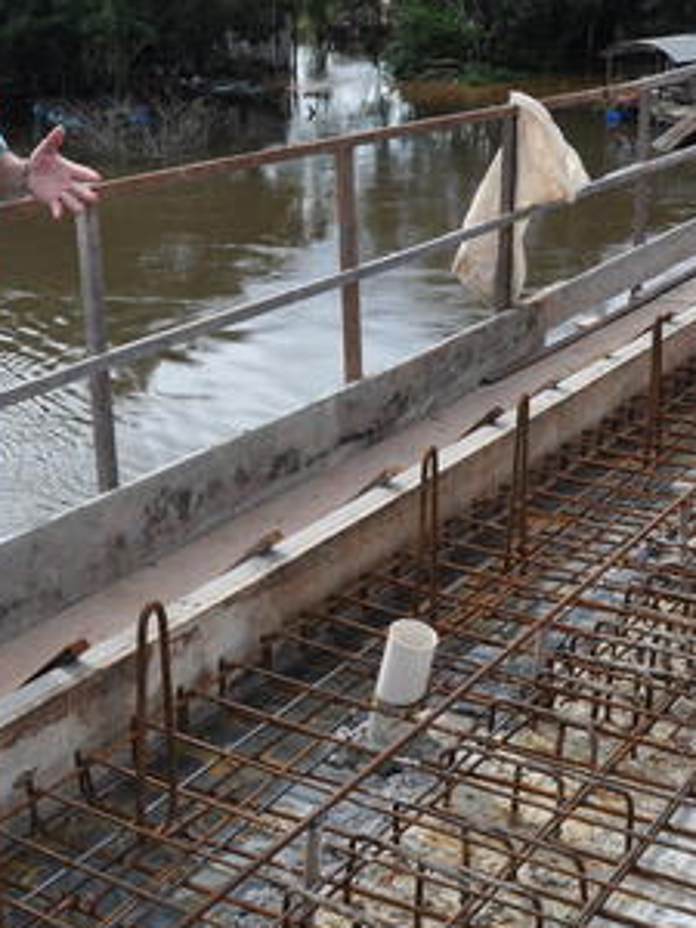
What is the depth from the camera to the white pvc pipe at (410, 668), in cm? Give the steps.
Edge pixels: (416, 618), (397, 708)
Real size across the view ≈ 18.1 cm
Size in pixels = sqrt((416 - 397)^2 + (708 - 618)^2) = 92 px
Focal length ≈ 1410 px
Distance from the camera = focal length * real size / size in pixels = 1410 * 18.1 / 92 = 277.4 cm
